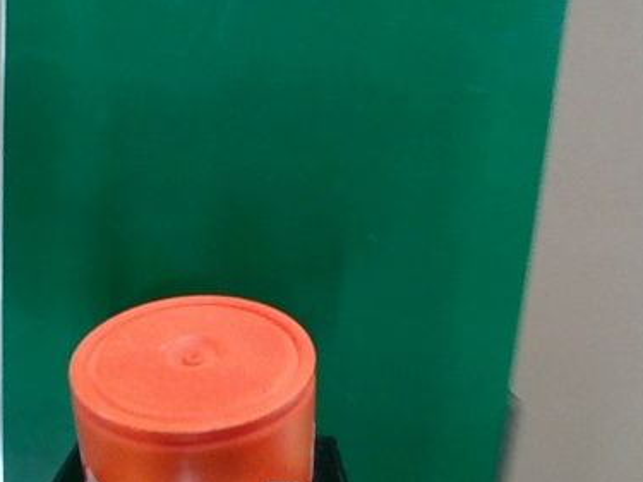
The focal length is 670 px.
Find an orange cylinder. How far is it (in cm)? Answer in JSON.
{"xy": [192, 386], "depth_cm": 11.9}
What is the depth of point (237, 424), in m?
0.111
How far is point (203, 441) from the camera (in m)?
0.110
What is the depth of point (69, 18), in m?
0.162
